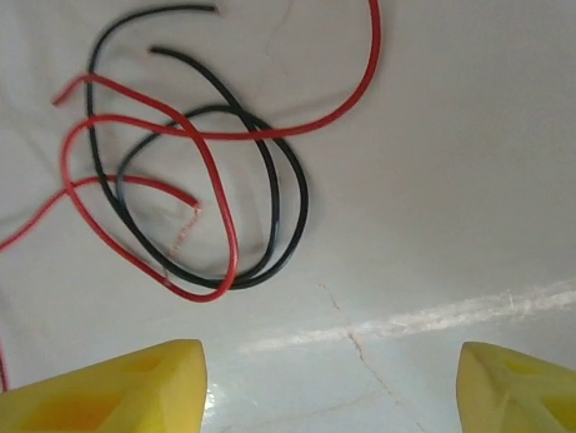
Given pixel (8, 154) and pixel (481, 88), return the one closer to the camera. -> Pixel (481, 88).
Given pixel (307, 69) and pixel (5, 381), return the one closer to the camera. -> Pixel (307, 69).
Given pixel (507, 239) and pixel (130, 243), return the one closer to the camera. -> Pixel (507, 239).
